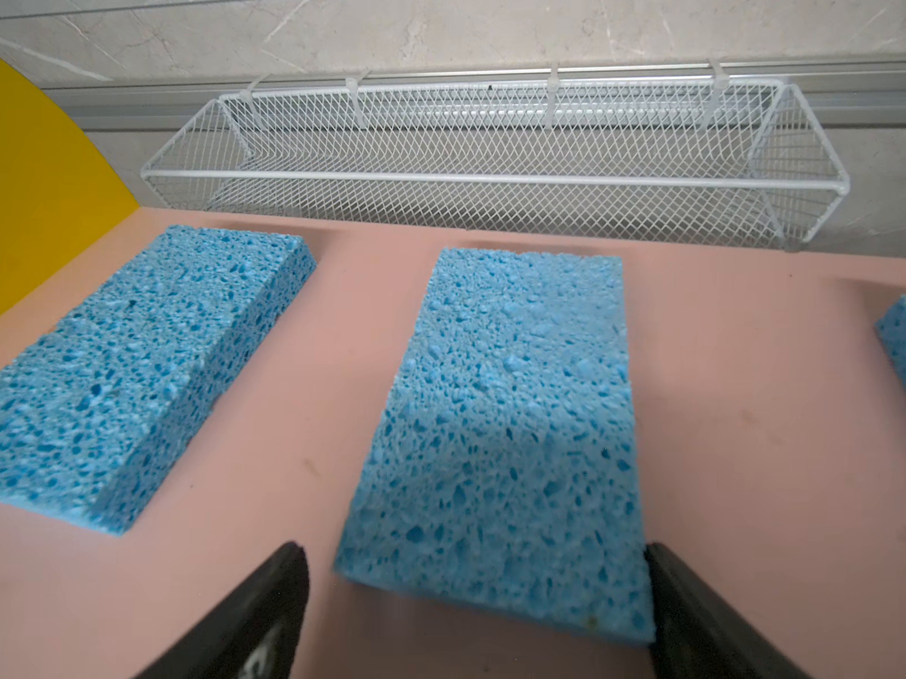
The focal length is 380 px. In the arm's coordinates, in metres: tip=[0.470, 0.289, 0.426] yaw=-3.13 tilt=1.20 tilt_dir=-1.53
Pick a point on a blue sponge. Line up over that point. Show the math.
Blue sponge: at (496, 517)
Spot straight below the gripper: (469, 559)
Gap right in the image ≈ 0.007 m
Gap up in the image ≈ 0.007 m
Image right, in the arm's axes = (cos(yaw), sin(yaw)) = (cos(-3.13), sin(-3.13)) = (-1.000, -0.012)
Image up, in the arm's axes = (-sin(yaw), cos(yaw)) = (0.012, -1.000)
Move = gap right * image right + gap up * image up = 0.007 * (-1.000, -0.012) + 0.007 * (0.012, -1.000) = (-0.007, -0.007) m
New position = tip + move = (0.470, 0.289) + (-0.007, -0.007) = (0.463, 0.282) m
Distance to move = sqrt((-0.007)^2 + (-0.007)^2) = 0.010 m
Already lined up (within 0.02 m)? 0.010 < 0.02, so yes
